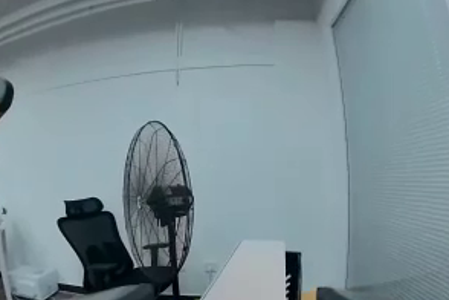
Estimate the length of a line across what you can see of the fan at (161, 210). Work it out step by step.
Actual size: about 36.7 cm
Edge pixels: (124, 210), (193, 210)
Size in pixels = 193 - 124 = 69 px
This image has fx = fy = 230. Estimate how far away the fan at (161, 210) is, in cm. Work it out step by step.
Depth = focal length * actual size / size in pixels = 230 * 36.7 / 69 = 122.3 cm
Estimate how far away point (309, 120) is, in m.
1.98
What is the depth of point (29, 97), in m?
2.15
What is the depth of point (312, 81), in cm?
199.9
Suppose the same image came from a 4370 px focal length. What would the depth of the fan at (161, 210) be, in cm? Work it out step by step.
Depth = focal length * actual size / size in pixels = 4370 * 36.7 / 69 = 2324.3 cm
